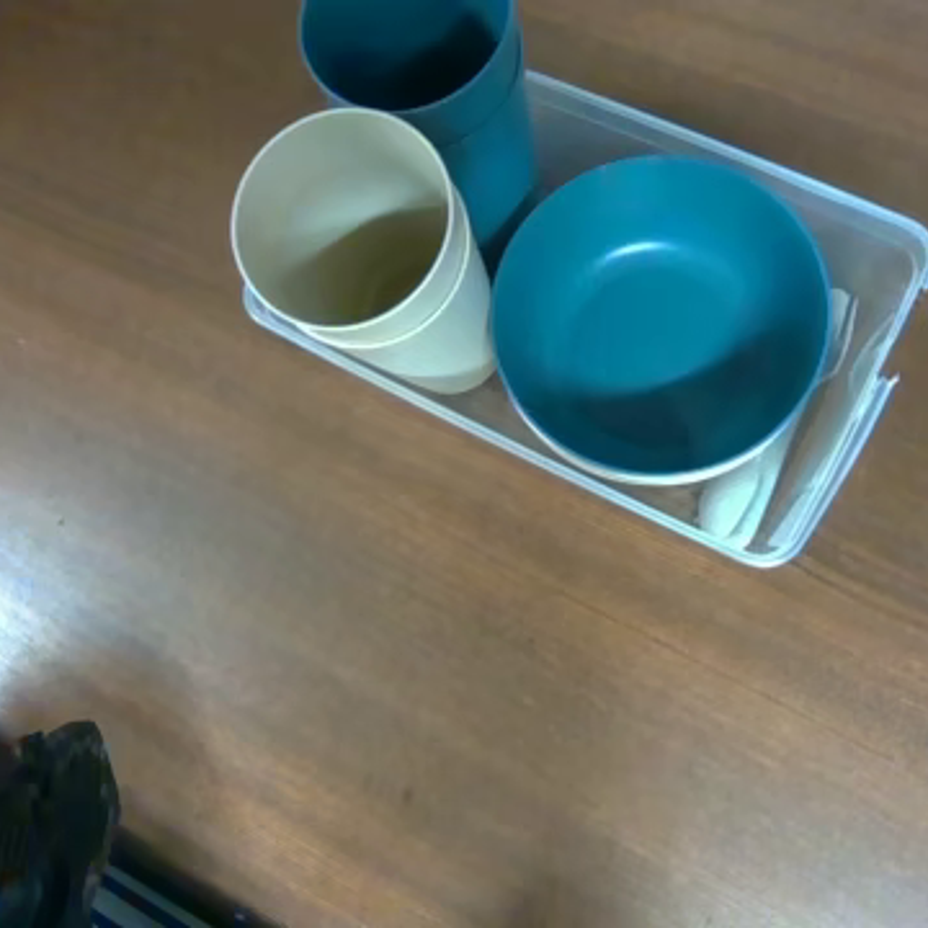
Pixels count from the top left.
| the blue bowl at <663, 287> L/R | right |
| end effector lateral offset to the container at <880, 256> | 0.181 metres right |
| axial distance tip to the container at <880, 256> | 0.353 metres |
